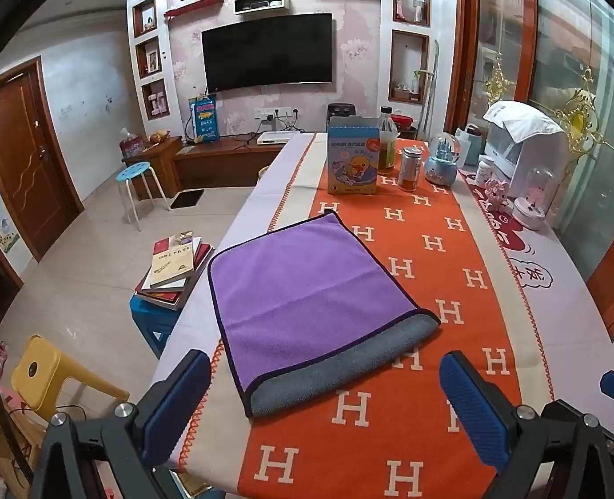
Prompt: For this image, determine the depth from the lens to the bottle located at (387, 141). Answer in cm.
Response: 70.1 cm.

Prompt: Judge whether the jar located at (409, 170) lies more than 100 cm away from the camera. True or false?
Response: False.

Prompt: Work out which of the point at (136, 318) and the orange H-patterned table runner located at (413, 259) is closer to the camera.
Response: The orange H-patterned table runner located at (413, 259).

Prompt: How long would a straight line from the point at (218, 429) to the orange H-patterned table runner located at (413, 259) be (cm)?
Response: 43.5 cm.

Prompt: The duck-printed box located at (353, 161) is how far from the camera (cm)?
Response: 61.9 cm.

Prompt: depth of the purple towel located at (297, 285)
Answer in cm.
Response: 44.8 cm.

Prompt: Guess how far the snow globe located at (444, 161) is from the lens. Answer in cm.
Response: 67.8 cm.

